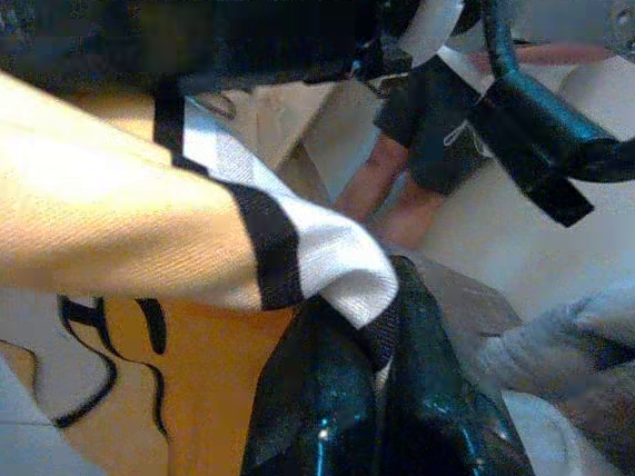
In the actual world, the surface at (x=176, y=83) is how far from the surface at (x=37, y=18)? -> 23 millimeters.
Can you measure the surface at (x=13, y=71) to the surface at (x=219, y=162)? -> 38 millimeters.
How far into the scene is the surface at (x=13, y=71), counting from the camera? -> 79 millimeters.
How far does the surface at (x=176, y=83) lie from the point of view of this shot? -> 86 millimeters.
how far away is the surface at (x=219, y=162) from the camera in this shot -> 85 millimeters.
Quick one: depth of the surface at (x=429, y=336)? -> 66 millimeters.
